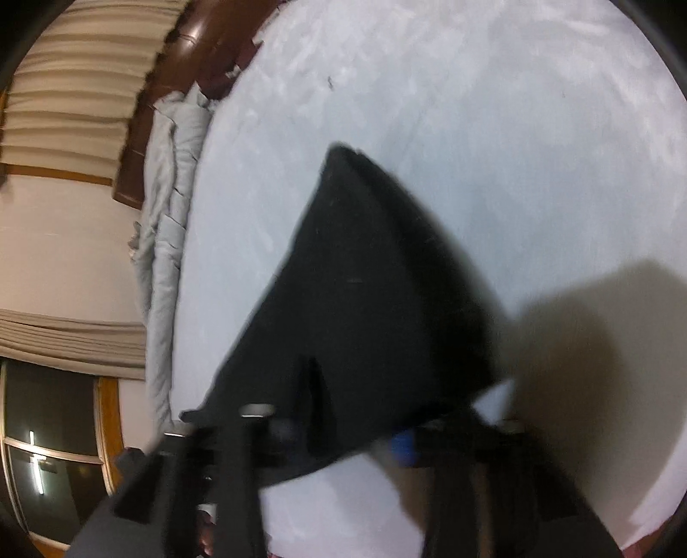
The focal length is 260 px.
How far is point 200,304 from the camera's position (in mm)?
504

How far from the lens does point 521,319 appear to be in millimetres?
76

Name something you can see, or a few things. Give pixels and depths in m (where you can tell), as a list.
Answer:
- dark wooden headboard (171,86)
- dark window (47,450)
- grey duvet (168,223): 0.914 m

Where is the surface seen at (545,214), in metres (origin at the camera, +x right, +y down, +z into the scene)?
(0.068, -0.027, 0.066)

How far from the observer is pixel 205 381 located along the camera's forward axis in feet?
1.415

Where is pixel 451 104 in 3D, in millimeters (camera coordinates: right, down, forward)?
(50, -88, 92)

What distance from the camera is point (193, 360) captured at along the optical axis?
0.535m

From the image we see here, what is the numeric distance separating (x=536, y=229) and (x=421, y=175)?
57mm

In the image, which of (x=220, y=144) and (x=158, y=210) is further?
(x=158, y=210)

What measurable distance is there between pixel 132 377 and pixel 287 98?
191.9 cm

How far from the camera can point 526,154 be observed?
0.226ft

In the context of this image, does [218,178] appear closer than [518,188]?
No

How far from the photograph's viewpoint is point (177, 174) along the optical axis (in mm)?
938

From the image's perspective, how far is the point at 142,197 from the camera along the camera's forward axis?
5.226ft

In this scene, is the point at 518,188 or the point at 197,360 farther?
the point at 197,360

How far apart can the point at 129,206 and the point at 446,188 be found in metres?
2.586

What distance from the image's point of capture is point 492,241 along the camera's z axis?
0.083 metres

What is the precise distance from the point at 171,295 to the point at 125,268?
4.662ft
